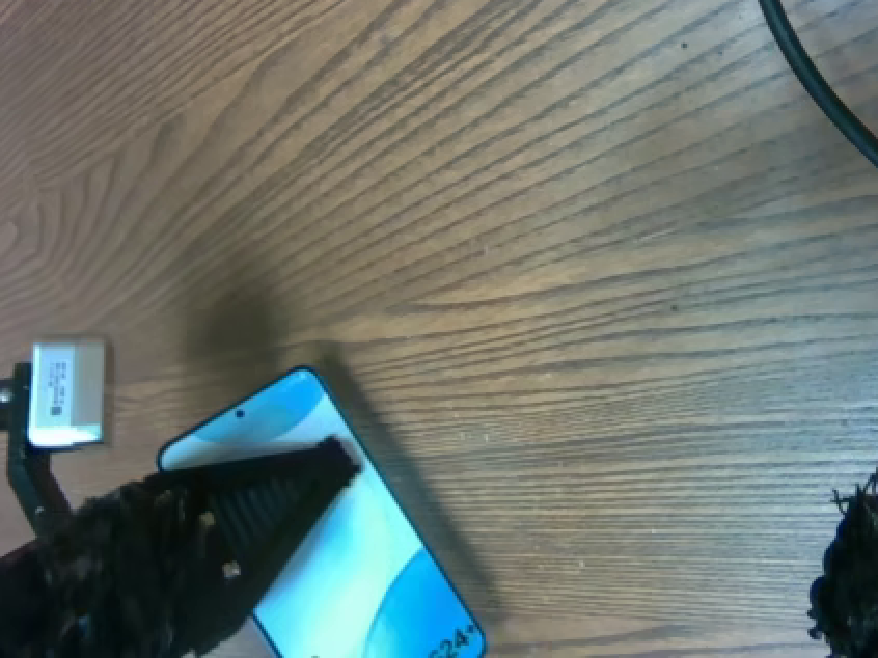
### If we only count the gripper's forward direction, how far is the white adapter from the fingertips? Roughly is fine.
Approx. 135 millimeters

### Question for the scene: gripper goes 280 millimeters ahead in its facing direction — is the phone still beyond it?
No

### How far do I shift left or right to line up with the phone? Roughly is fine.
Left by 64 millimeters

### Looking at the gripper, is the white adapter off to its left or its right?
Left

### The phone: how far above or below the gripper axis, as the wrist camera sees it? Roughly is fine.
Down by 172 millimeters

